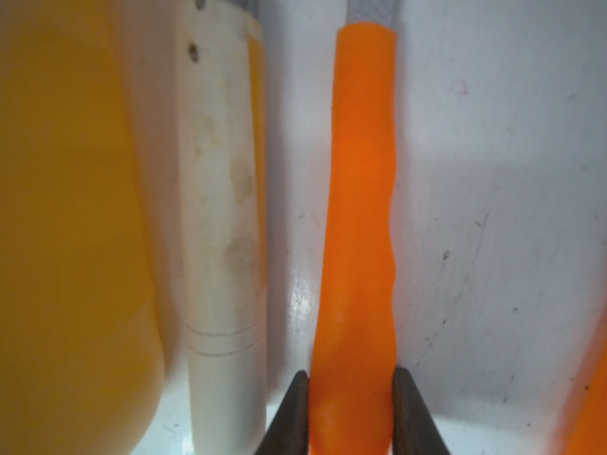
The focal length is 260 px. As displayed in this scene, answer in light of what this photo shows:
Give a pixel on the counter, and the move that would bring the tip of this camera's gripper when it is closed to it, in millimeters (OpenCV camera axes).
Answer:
(527, 157), offset (49, -71, -26)

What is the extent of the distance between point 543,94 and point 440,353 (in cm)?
7.7

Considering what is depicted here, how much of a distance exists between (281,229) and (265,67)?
4.5 centimetres

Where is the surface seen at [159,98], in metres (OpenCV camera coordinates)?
(-0.043, -0.037, 0.083)

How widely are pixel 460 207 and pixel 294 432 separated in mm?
74

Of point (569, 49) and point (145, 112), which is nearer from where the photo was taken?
point (569, 49)

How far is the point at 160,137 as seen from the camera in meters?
0.085

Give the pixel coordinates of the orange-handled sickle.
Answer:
[357,196]

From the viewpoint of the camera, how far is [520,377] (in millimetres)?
78

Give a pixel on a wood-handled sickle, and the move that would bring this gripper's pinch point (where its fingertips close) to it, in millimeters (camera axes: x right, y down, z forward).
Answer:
(224, 196), offset (-34, -60, -24)

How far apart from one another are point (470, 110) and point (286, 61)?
0.055 meters

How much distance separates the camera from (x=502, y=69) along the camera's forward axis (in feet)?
0.211

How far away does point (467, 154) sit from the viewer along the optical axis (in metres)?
0.070

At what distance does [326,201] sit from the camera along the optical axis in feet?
0.268

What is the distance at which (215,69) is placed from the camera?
2.53 inches

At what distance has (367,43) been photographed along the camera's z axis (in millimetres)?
68

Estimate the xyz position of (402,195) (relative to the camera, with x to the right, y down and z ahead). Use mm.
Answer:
(31, -9, 77)

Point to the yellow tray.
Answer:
(54, 196)

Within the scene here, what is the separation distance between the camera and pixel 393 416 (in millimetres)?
79
